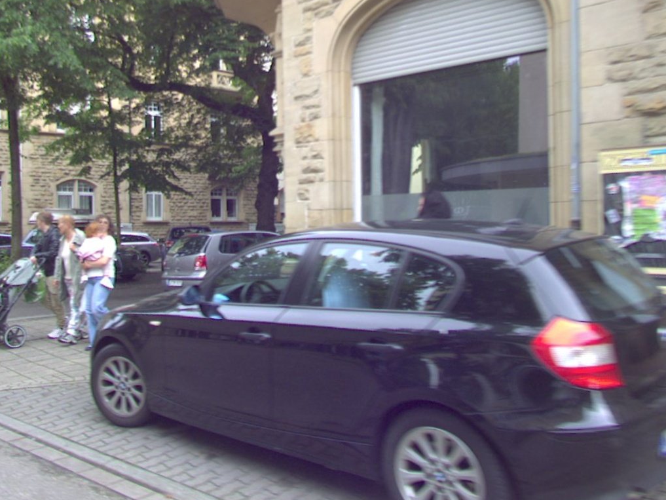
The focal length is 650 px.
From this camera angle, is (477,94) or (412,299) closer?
(412,299)

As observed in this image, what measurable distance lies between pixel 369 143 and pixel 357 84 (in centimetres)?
66

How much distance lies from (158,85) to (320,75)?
1489 centimetres

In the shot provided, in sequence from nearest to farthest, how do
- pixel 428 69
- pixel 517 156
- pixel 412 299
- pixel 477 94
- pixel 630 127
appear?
1. pixel 412 299
2. pixel 630 127
3. pixel 428 69
4. pixel 477 94
5. pixel 517 156

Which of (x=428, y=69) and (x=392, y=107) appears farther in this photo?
(x=392, y=107)

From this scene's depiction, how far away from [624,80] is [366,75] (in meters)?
2.77

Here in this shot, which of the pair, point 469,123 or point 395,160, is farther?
point 469,123

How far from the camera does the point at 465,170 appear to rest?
39.6ft

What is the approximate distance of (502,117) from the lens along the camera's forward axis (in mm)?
11545

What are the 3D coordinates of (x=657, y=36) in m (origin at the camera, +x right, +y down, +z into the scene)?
(2.38, -1.54, 5.00)

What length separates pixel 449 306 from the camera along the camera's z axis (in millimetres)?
4486

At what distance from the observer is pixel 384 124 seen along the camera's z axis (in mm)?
7436

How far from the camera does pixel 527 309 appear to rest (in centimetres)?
418

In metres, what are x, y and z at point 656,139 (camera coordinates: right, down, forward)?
(2.36, -0.80, 5.01)

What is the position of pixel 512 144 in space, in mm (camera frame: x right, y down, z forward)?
(3137, -1811, 11779)

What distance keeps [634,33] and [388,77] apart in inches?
101

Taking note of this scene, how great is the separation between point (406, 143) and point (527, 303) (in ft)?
11.3

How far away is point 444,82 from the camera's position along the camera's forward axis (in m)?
9.58

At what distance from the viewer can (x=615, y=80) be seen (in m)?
5.17

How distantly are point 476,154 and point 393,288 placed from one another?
8.38 m

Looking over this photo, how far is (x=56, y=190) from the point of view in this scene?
27154 mm

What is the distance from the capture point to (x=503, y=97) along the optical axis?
11.0m

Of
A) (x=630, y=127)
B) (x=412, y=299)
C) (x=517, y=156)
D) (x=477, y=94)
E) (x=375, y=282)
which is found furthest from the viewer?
(x=517, y=156)
